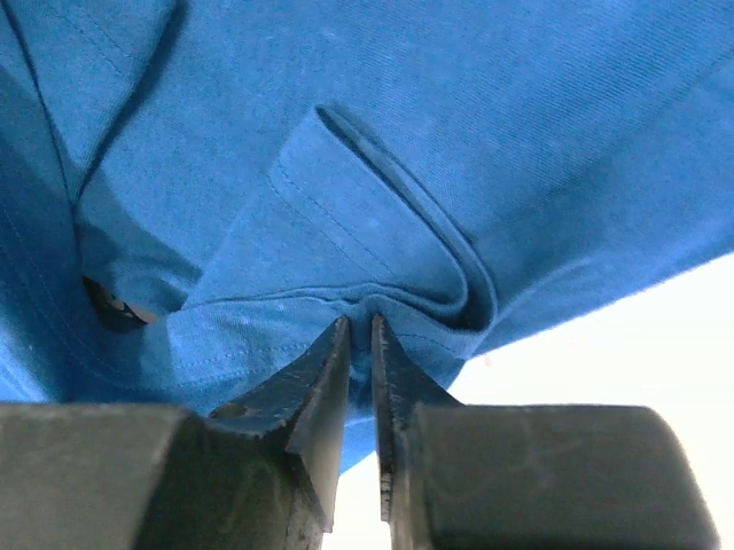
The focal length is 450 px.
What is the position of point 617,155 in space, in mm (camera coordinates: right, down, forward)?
(58, -28, 108)

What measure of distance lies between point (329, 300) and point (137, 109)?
0.269 feet

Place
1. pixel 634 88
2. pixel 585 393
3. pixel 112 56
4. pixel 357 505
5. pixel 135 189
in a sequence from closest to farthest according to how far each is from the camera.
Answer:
pixel 634 88 < pixel 112 56 < pixel 135 189 < pixel 585 393 < pixel 357 505

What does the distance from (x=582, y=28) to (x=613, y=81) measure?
0.047 feet

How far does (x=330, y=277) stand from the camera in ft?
0.463

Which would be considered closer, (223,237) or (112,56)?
(112,56)

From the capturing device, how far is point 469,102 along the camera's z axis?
114 mm

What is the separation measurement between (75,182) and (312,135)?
87 mm

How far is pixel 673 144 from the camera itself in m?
0.103

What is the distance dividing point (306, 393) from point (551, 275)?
0.238 feet

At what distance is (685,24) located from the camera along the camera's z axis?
0.310ft

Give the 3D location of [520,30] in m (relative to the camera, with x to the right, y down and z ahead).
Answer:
(0.033, -0.056, 0.104)

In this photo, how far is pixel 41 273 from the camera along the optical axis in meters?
0.148

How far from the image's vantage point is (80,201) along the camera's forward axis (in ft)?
0.498

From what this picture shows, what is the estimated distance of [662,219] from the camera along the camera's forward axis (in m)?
0.108

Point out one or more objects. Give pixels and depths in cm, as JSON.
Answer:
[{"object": "t-shirt", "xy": [379, 138], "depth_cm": 12.4}]

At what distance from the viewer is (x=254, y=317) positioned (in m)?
0.149

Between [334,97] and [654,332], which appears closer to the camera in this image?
[334,97]
